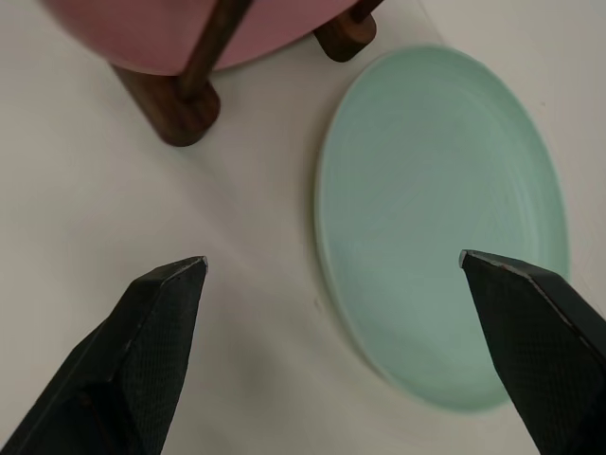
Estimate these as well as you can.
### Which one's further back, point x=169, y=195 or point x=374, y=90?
point x=374, y=90

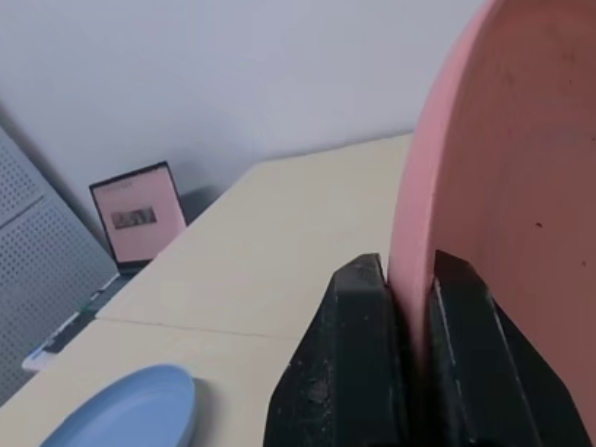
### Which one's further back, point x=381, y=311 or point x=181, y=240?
point x=181, y=240

